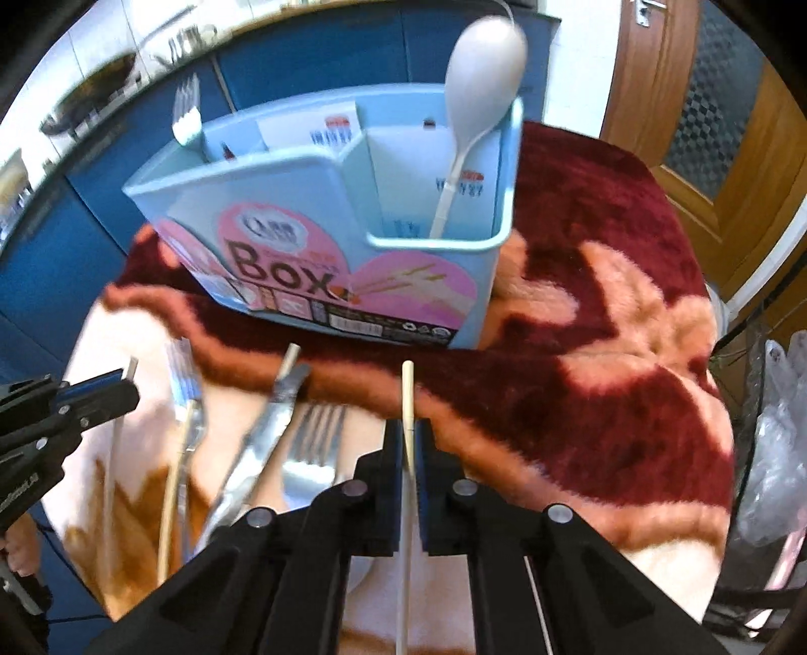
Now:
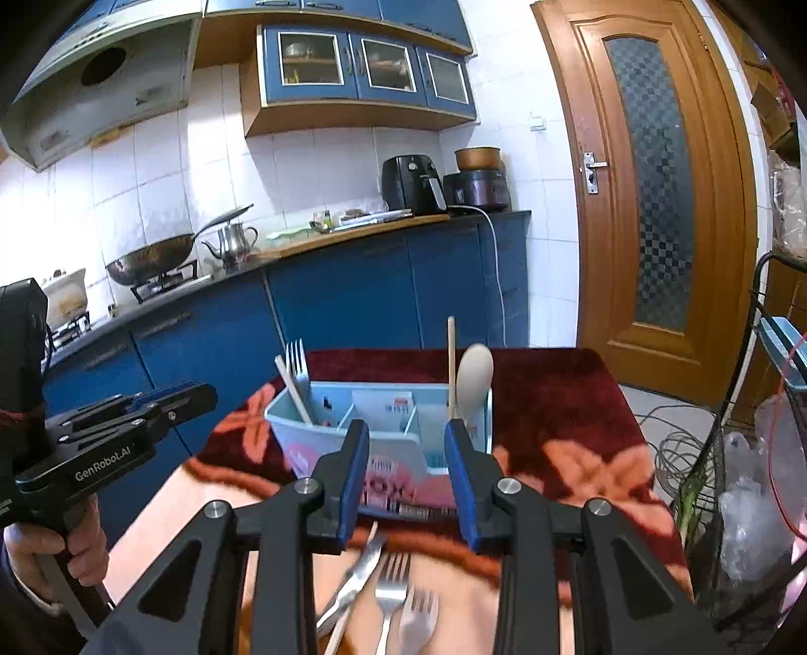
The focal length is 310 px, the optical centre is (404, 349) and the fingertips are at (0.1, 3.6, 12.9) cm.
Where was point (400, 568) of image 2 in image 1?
[326, 434]
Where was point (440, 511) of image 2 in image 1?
[402, 327]
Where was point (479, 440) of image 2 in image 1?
[486, 200]
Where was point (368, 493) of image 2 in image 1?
[276, 291]
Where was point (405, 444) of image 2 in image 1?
[306, 169]
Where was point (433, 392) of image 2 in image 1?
[398, 101]
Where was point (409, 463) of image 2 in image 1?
[325, 220]
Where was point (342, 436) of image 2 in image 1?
[201, 178]
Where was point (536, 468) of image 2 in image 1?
[569, 278]
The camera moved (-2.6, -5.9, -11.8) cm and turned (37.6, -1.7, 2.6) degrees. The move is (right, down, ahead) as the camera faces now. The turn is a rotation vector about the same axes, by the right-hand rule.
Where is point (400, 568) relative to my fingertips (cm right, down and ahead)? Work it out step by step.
Same point in image 1: (326, 434)
Lens distortion: too large to triangulate
Depth by eye ≈ 20.3 cm
Right of the camera ≈ -0.3 cm
Down from the camera ≈ 17.5 cm
Offset = (right, down, depth) - fingertips = (-0.3, 17.5, 20.3) - (0.1, 3.6, 12.9) = (-0.4, 13.9, 7.4) cm
Between the fingers? no
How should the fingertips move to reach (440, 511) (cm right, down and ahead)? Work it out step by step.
Same point in image 1: (402, 327)
Lens distortion: too large to triangulate
Depth by eye ≈ 24.0 cm
Right of the camera ≈ 3.1 cm
Down from the camera ≈ 13.9 cm
Offset = (right, down, depth) - fingertips = (3.1, 13.9, 24.0) - (0.1, 3.6, 12.9) = (3.0, 10.3, 11.1) cm
Between the fingers? no
